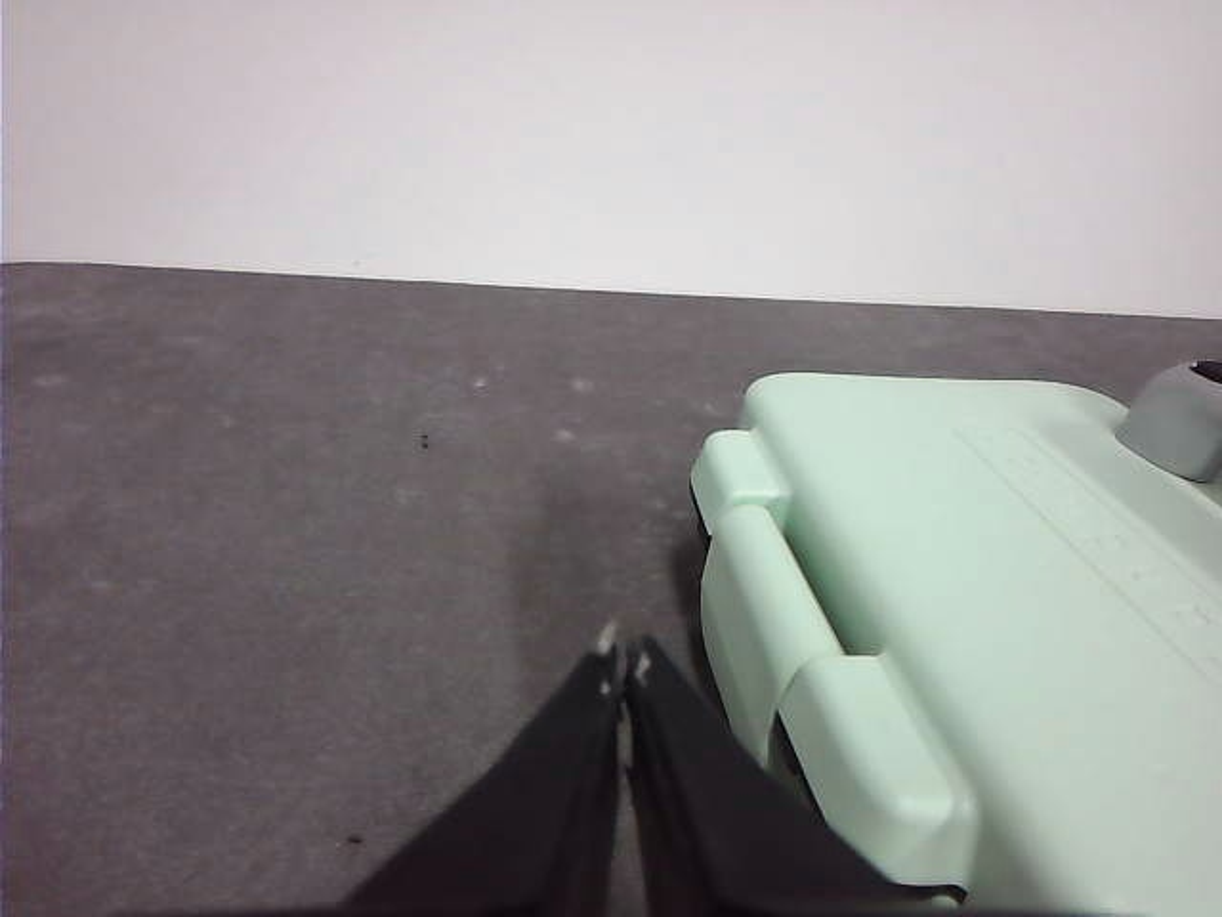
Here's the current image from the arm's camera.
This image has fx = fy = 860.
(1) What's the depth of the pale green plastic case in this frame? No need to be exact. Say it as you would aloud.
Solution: two hundred eighteen millimetres
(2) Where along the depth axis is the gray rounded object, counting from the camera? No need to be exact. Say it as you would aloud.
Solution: three hundred two millimetres
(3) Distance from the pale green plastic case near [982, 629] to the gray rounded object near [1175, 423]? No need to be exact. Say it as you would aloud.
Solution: one hundred forty-two millimetres
